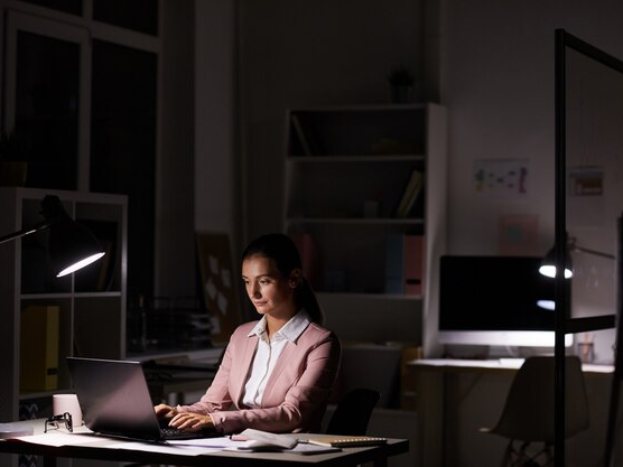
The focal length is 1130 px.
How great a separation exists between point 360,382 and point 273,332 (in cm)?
249

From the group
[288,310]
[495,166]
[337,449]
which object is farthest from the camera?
[495,166]

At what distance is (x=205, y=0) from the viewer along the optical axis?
6824 millimetres

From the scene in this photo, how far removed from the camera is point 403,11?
678 cm

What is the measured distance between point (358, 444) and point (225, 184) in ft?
12.7

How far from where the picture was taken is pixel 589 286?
14.8 ft

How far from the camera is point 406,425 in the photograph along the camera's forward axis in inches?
241

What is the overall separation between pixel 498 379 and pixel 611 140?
2419 mm

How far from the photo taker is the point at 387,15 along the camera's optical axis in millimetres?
6831

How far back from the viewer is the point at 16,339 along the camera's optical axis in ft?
15.3

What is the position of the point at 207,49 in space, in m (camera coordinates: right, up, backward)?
(-0.63, 1.12, -6.88)

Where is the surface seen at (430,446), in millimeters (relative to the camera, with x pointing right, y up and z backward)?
(654, -1166, -6180)

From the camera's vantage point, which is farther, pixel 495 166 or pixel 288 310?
pixel 495 166

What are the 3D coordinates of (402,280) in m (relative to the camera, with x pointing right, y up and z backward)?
(0.52, -0.27, -6.39)

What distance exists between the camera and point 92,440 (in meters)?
3.45

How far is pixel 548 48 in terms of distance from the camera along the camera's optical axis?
641 centimetres

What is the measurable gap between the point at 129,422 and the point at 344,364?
3.11 m

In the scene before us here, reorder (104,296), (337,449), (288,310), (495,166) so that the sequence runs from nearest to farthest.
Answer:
(337,449) → (288,310) → (104,296) → (495,166)

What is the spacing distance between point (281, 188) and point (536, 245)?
162 centimetres

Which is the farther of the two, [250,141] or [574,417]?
[250,141]

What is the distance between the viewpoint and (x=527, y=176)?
639cm

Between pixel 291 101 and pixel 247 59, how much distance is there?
0.43 m
